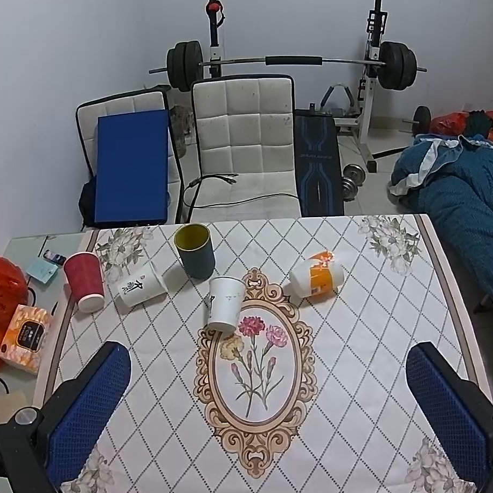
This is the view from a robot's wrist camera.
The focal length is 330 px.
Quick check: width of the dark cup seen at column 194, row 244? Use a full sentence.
The real width of the dark cup seen at column 194, row 244 is roughly 66 mm.
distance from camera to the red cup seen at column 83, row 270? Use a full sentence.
The depth of the red cup seen at column 83, row 270 is 632 mm.
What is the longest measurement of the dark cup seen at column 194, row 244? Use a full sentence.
The longest visible dimension of the dark cup seen at column 194, row 244 is 122 mm.
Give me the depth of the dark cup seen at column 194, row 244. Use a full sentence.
The image puts the dark cup seen at column 194, row 244 at a depth of 666 mm.
